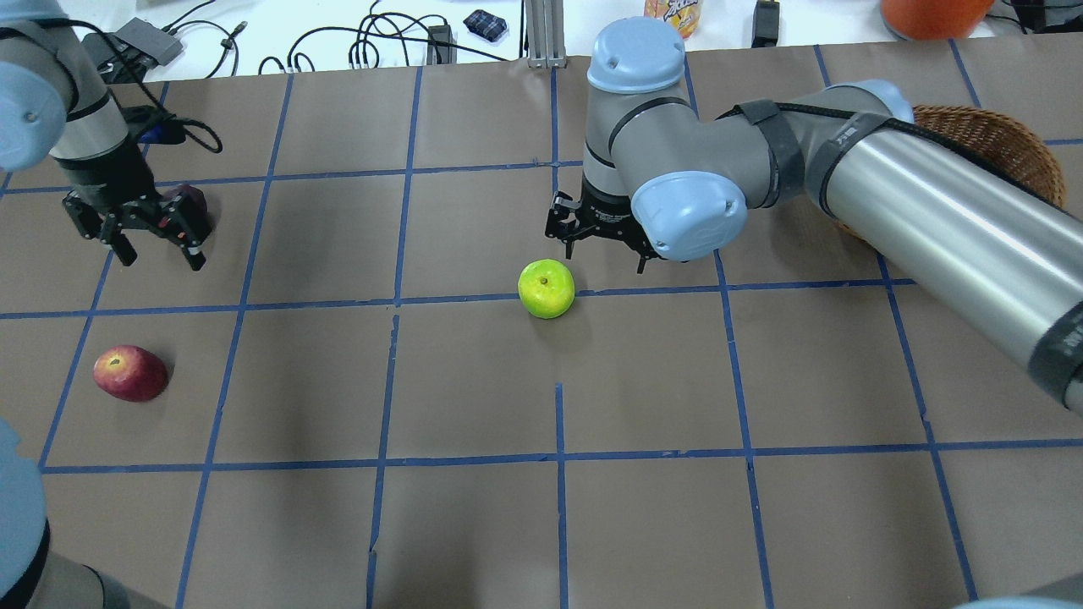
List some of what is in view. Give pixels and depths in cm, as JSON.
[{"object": "orange bucket with grey lid", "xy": [926, 20], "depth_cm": 109.5}]
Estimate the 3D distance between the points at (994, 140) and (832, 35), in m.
0.406
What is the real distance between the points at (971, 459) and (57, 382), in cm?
127.2
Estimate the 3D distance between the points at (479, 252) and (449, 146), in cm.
21.8
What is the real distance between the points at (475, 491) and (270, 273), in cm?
47.4
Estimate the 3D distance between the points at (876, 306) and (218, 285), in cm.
98.8
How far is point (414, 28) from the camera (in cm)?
123.5
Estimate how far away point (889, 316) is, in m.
0.839
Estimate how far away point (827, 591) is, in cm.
70.5
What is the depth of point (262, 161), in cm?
102.3
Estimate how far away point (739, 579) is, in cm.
71.5
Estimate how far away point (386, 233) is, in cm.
94.5
